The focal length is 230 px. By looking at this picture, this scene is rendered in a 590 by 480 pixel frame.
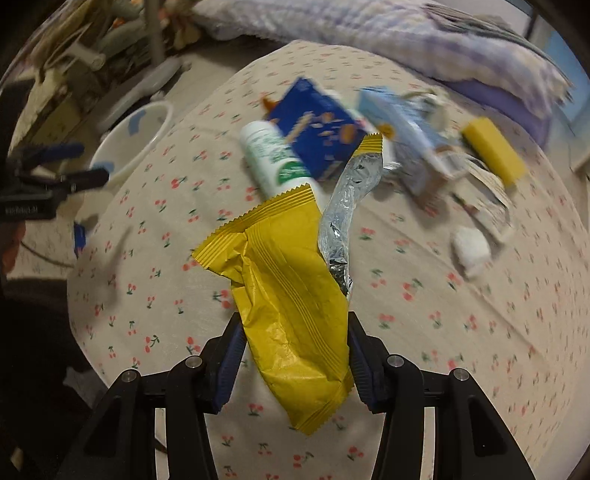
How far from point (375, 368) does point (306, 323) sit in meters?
0.04

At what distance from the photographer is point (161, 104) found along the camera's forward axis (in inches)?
12.45

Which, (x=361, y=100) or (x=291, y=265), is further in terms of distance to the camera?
(x=361, y=100)

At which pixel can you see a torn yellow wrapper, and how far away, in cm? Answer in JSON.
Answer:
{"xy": [290, 295], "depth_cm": 10.6}

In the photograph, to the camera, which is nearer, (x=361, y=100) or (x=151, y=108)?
(x=361, y=100)

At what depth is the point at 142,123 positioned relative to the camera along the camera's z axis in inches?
13.37

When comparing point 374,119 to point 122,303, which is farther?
point 374,119

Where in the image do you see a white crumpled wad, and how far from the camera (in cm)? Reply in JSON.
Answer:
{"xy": [469, 248], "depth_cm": 15.5}

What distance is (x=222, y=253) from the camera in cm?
11.4

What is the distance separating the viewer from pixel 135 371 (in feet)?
0.20

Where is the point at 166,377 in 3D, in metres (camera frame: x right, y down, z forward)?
(-0.050, 0.052, 0.067)

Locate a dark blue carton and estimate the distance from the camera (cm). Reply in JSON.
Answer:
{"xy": [312, 126], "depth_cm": 18.4}

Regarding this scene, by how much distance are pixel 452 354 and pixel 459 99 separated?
36.6 cm

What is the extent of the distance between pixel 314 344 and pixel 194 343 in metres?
0.11

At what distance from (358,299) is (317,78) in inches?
11.50

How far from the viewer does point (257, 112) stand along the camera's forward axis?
241 mm

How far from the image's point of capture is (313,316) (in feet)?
0.33

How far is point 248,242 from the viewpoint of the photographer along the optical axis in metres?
0.12

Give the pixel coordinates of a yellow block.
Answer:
[494, 153]

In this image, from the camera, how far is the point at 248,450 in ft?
0.39

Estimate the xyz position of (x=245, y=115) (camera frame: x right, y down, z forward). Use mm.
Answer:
(-57, -148, 242)

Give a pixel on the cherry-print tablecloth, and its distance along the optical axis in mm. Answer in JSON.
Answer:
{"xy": [462, 333], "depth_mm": 145}

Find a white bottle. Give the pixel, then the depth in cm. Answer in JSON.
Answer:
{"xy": [273, 160], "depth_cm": 17.3}
